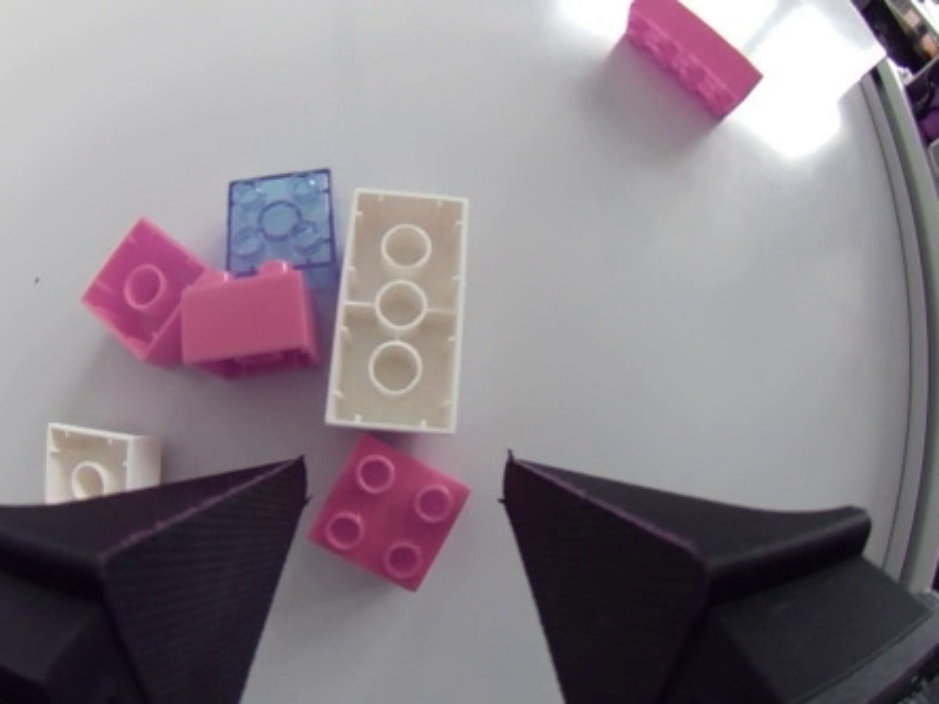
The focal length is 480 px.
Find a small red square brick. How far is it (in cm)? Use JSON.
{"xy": [392, 508], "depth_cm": 11.3}
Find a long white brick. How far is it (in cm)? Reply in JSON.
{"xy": [398, 309], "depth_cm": 12.4}
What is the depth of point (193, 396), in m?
0.136
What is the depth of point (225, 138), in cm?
15.4
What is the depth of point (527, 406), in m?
0.139
